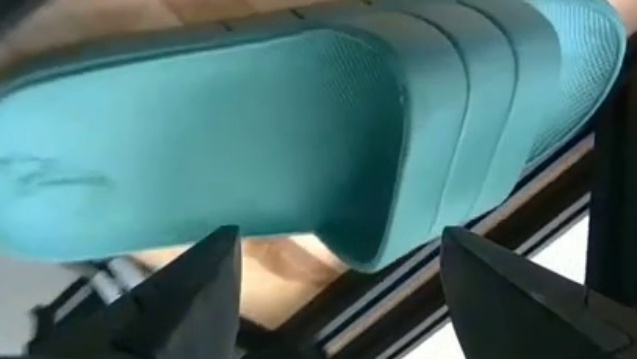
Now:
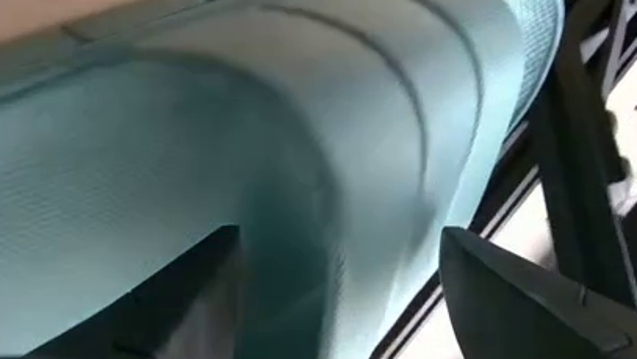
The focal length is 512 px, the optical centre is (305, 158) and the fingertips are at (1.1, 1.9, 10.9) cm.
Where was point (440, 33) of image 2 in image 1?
[503, 40]
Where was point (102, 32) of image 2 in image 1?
[310, 14]
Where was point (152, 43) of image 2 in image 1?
[335, 22]
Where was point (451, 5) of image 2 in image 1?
[509, 25]
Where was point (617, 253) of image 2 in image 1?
[636, 245]
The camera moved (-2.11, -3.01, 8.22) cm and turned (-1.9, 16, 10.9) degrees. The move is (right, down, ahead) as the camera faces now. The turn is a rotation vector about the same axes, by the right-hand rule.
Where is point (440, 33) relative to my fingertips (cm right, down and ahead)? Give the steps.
Match in image 1: (503, 40)
Lens distortion: small
Corrected for the turn = (503, 40) rotated by (1.9, -16, -10.9) degrees = (327, 9)
Shift in x = 327 − 440 = -113 px
Pixels from centre = 327 − 305 = 22 px
Depth = (focal length × move right − pixels from centre × move ahead) / shift = (512 × (-2.11) − 22 × 8.22) / (-113) = (-1080.32 − 180.84) / (-113) = -1261.16 / (-113) = 11.2 cm
Right of the camera = (x − centre x) × depth / focal length = (440 − 305) × 11.2 / 512 = 3.0 cm
Down from the camera = (y − centre y) × depth / focal length = (33 − 158) × 11.2 / 512 = -2.7 cm
From the fingertips = (right, down, depth) − fingertips = (3.0, -2.7, 11.2) − (1.1, 1.9, 10.9) = (1.9, -4.6, 0.3) cm
Between the fingers? no
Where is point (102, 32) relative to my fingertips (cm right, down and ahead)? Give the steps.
Match in image 1: (310, 14)
Lens distortion: small
Corrected for the turn = (310, 14) rotated by (1.9, -16, -10.9) degrees = (133, 4)
Shift in x = 133 − 102 = 31 px
Pixels from centre = 133 − 305 = -172 px
Depth = (focal length × move right − pixels from centre × move ahead) / shift = (512 × (-2.11) − (-172) × 8.22) / 31 = (-1080.32 − (-1413.84)) / 31 = 333.52 / 31 = 10.8 cm
Right of the camera = (x − centre x) × depth / focal length = (102 − 305) × 10.8 / 512 = -4.3 cm
Down from the camera = (y − centre y) × depth / focal length = (32 − 158) × 10.8 / 512 = -2.7 cm
From the fingertips = (right, down, depth) − fingertips = (-4.3, -2.7, 10.8) − (1.1, 1.9, 10.9) = (-5.4, -4.6, -0.1) cm
Between the fingers? no
